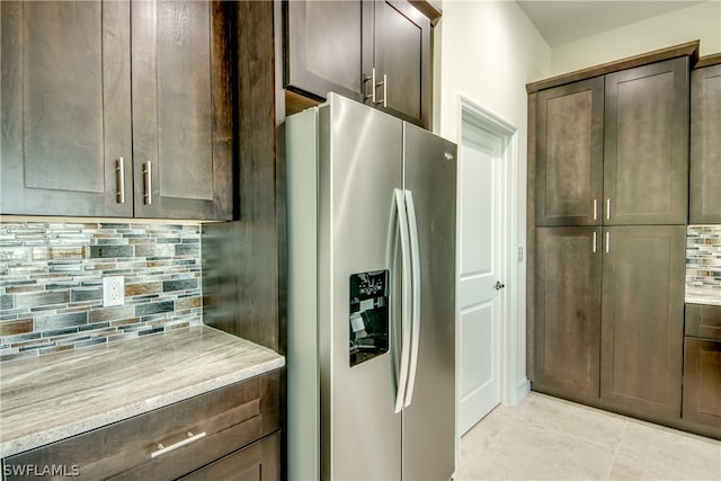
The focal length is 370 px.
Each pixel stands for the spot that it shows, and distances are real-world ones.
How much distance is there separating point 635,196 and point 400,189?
207cm

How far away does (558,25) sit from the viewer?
306 centimetres

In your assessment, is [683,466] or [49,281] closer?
[49,281]

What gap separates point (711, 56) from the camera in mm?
2318

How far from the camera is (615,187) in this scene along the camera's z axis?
2617mm

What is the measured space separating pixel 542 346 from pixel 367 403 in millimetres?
2192

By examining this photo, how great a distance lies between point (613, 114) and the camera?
2.62 metres

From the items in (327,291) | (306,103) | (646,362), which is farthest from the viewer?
(646,362)

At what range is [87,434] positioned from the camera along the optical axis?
85 centimetres

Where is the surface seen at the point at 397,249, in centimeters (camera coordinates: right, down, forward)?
(14, 3, 140)

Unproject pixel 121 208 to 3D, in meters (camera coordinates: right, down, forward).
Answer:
(-0.75, -0.10, 1.16)

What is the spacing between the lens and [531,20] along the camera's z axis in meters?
2.99

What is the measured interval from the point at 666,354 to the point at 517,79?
2.17 m

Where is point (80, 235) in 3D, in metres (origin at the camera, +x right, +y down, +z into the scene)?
(-1.03, -0.02, 1.37)

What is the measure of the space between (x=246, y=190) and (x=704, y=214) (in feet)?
9.08

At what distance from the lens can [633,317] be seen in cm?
257

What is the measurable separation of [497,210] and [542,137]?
719 mm

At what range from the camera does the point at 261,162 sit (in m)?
1.33

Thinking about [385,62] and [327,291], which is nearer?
[327,291]

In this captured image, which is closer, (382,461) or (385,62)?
(382,461)

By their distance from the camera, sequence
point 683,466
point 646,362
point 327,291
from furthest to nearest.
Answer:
point 646,362 → point 683,466 → point 327,291

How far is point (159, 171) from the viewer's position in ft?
4.08

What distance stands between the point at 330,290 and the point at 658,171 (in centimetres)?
253
